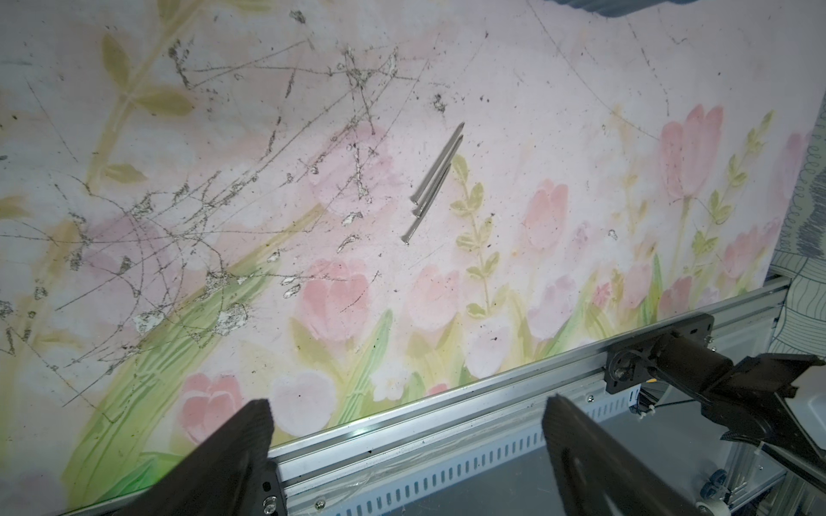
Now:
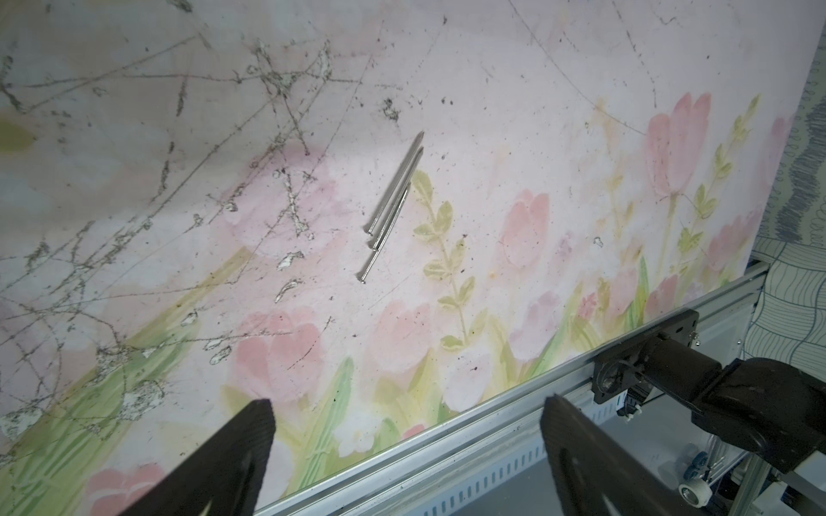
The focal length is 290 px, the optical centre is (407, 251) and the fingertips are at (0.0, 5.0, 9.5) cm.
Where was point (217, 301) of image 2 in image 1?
[295, 245]
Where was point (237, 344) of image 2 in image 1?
[305, 283]
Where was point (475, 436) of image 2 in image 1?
[491, 405]
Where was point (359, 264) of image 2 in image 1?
[404, 228]
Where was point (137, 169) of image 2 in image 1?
[253, 134]
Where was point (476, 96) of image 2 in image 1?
[508, 97]
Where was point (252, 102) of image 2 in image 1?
[337, 91]
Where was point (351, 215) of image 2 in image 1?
[402, 186]
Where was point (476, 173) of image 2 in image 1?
[505, 161]
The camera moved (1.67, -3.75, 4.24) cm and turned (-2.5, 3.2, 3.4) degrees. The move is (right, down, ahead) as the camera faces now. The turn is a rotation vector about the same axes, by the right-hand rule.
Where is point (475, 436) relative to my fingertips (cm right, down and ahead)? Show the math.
Match in image 1: (491, 405)
Lens distortion: small
Corrected for the turn = (491, 405) rotated by (2.5, -3.2, -3.4) degrees = (480, 382)
Disparity in y = 382 - 436 = -54 px
Pixels from centre = 382 - 251 = 131 px
Depth = (focal length · move down - pixels from centre · move ahead) / disparity = (290 · (-3.75) - 131 · 4.24) / (-54) = (-1087.5 - 555.44) / (-54) = -1642.94 / (-54) = 30.4 cm
Right of the camera ≈ 7.2 cm
Down from the camera ≈ 18.2 cm
Offset = (right, down, depth) - fingertips = (7.2, 18.2, 30.4) - (0.0, 5.0, 9.5) = (7.2, 13.2, 20.9) cm
Between the fingers? no
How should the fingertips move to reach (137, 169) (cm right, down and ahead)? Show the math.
Match in image 1: (253, 134)
Lens distortion: small
Corrected for the turn = (253, 134) rotated by (2.5, -3.2, -3.4) degrees = (221, 125)
Disparity in x = 221 - 137 = 84 px
Pixels from centre = 221 - 407 = -186 px
Depth = (focal length · move right - pixels from centre · move ahead) / disparity = (290 · 1.67 - (-186) · 4.24) / 84 = (484.3 - (-788.64)) / 84 = 1272.94 / 84 = 15.2 cm
Right of the camera ≈ -14.2 cm
Down from the camera ≈ -4.0 cm
Offset = (right, down, depth) - fingertips = (-14.2, -4.0, 15.2) - (0.0, 5.0, 9.5) = (-14.2, -9.0, 5.7) cm
Between the fingers? no
